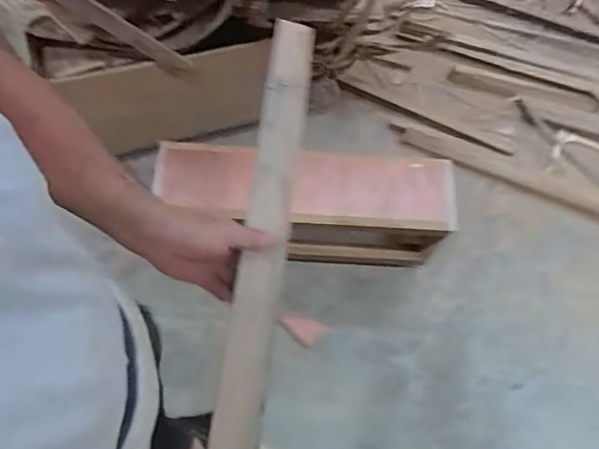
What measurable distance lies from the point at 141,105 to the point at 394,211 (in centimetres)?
71.8

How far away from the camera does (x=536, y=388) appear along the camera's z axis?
53.44 inches

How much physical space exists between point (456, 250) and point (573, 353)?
1.341ft

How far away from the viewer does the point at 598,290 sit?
1.453m

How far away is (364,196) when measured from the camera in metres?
1.196

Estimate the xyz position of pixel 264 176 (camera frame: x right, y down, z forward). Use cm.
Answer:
(-4.1, -5.6, 60.4)

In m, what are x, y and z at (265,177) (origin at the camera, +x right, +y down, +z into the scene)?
(-0.039, -0.054, 0.604)

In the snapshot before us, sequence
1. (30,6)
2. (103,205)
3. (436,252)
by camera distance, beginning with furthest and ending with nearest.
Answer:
(436,252) > (30,6) > (103,205)

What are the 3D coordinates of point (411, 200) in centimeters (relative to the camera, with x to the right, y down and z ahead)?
(25.7, -5.4, 118.0)

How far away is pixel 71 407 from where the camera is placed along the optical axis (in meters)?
0.323

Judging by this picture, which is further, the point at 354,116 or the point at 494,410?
the point at 354,116

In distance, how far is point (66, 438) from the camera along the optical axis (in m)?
0.313

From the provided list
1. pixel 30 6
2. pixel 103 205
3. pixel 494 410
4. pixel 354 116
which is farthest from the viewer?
pixel 354 116

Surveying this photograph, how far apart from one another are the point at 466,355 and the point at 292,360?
0.468 m

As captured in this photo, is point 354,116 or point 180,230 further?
point 354,116

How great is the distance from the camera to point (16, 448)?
269mm

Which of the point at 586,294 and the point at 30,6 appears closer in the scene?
the point at 30,6

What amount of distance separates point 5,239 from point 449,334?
129.7 centimetres

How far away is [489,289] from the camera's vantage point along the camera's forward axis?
4.830 ft

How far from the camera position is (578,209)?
60.42 inches

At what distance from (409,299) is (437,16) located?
1019 millimetres

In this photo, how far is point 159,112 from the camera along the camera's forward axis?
1377 mm

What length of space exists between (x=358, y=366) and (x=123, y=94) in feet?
3.079
